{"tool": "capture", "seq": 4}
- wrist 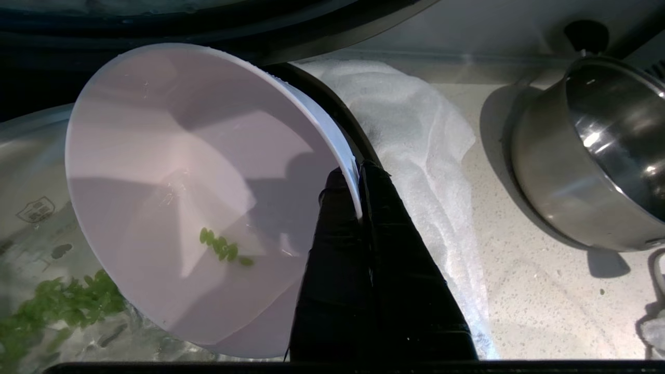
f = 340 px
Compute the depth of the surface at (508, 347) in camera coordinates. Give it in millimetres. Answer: Relative to the camera, the surface at (508, 347) sits at a depth of 391 mm.
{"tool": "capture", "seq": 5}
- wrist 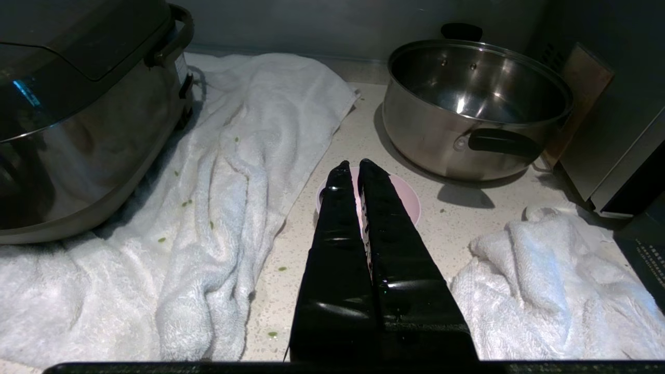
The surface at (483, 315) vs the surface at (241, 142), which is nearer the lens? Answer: Of the surface at (483, 315) and the surface at (241, 142), the camera is closer to the surface at (483, 315).
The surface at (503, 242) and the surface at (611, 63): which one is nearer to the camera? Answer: Comparing the surface at (503, 242) with the surface at (611, 63), the nearer to the camera is the surface at (503, 242).
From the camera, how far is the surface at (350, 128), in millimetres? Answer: The estimated depth of the surface at (350, 128) from the camera is 524 mm.
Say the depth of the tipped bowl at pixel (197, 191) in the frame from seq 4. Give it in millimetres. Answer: The range from the camera to the tipped bowl at pixel (197, 191) in the frame from seq 4 is 193 mm.
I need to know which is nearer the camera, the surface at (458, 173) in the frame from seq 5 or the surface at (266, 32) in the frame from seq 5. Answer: Between the surface at (266, 32) in the frame from seq 5 and the surface at (458, 173) in the frame from seq 5, the nearer to the camera turns out to be the surface at (458, 173) in the frame from seq 5.
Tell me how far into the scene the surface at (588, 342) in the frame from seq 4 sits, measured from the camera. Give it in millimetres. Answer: As far as I can tell, the surface at (588, 342) in the frame from seq 4 is 428 mm from the camera.
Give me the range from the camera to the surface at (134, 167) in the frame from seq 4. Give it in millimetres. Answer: The camera is separated from the surface at (134, 167) in the frame from seq 4 by 175 mm.
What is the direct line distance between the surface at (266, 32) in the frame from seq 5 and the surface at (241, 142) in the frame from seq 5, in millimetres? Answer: The actual distance between the surface at (266, 32) in the frame from seq 5 and the surface at (241, 142) in the frame from seq 5 is close to 306 mm.
